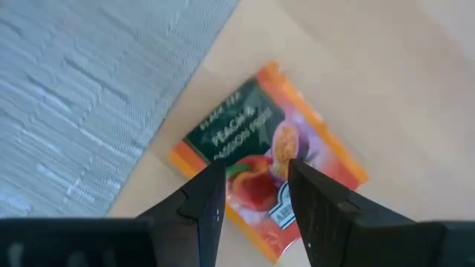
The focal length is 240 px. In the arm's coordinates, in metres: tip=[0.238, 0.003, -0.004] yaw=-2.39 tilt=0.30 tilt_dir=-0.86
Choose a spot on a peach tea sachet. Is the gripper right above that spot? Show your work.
Peach tea sachet: pixel (245, 126)
Where the gripper would land: (260, 170)
Gap right in the image: about -0.007 m
Gap up in the image: about 0.022 m
Image right, in the arm's axes = (cos(yaw), sin(yaw)) = (cos(-2.39), sin(-2.39)) = (-0.731, -0.683)
Image up, in the arm's axes = (-sin(yaw), cos(yaw)) = (0.683, -0.731)
Move = gap right * image right + gap up * image up = -0.007 * (-0.731, -0.683) + 0.022 * (0.683, -0.731) = (0.020, -0.011) m
New position = tip + move = (0.238, 0.003) + (0.020, -0.011) = (0.258, -0.008) m
Distance to move = sqrt(0.020^2 + (-0.011)^2) = 0.023 m
Lined up (within 0.02 m)? 0.023 >= 0.02, so no
